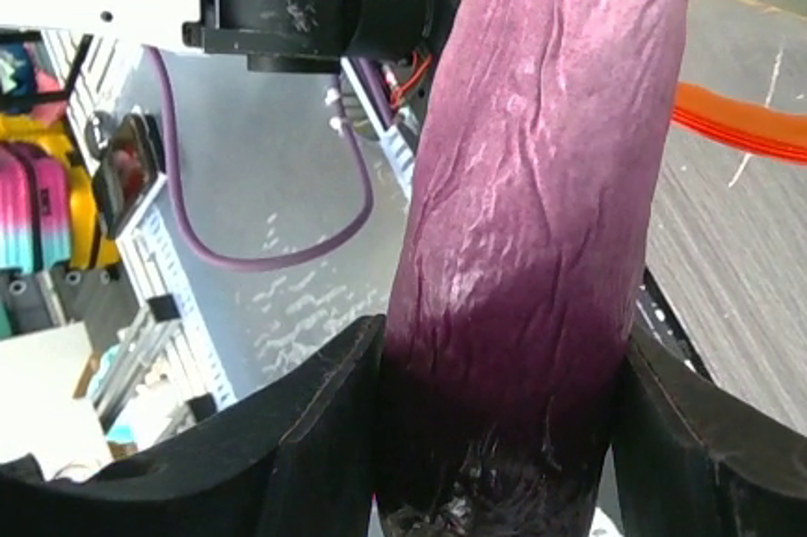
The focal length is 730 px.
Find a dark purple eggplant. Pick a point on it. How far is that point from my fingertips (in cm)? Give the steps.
Where the fingertips would meet: at (496, 328), depth ≈ 14.9 cm
Dark purple eggplant: at (545, 158), depth ≈ 10.7 cm
Ahead = object depth − fingertip depth = 10.7 − 14.9 = -4.2 cm
Right of the fingertips ≈ 0.8 cm
Down from the fingertips ≈ -3.0 cm
Distance = √(ahead² + right² + down²) = √((-4.2)² + 0.8² + (-3.0)²) = 5.2 cm
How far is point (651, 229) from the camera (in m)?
0.38
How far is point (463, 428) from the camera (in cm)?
11.7
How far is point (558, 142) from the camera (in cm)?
10.7
